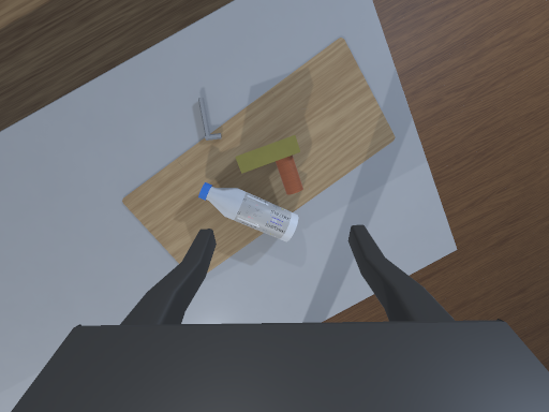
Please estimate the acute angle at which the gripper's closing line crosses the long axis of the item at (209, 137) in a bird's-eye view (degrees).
85°
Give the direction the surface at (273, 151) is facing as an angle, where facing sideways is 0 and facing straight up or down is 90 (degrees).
90°
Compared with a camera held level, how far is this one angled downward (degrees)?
76°
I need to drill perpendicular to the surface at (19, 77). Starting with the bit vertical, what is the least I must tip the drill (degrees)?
90°
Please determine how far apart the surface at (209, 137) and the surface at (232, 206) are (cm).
13 centimeters
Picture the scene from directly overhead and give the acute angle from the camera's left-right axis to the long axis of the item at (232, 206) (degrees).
25°
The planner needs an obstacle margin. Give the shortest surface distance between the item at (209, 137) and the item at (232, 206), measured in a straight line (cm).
8 centimeters
